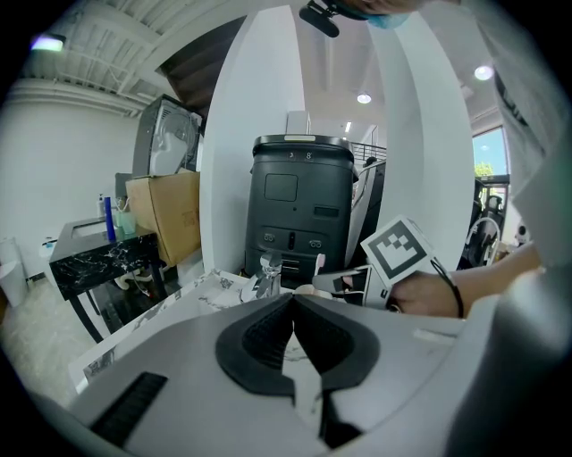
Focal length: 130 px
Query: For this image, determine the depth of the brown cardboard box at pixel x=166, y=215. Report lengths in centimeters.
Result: 51.4
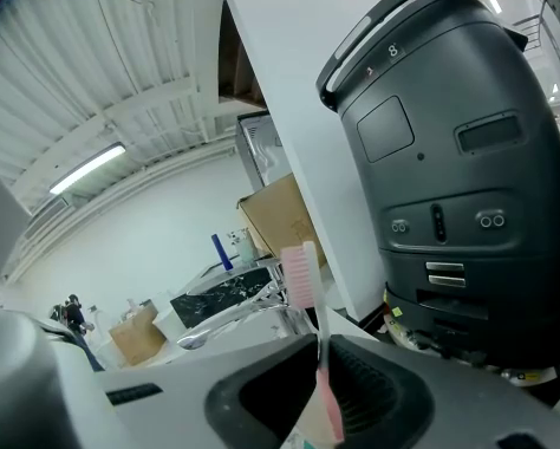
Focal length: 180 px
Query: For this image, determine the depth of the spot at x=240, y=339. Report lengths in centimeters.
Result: 34.9
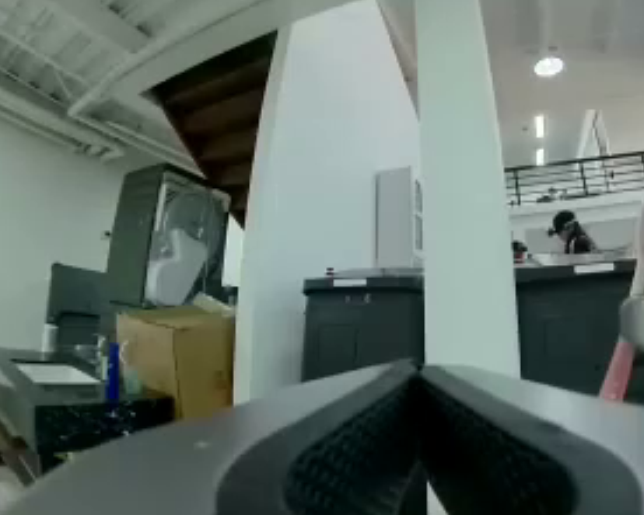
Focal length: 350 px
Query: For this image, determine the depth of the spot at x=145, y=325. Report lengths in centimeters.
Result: 143.0
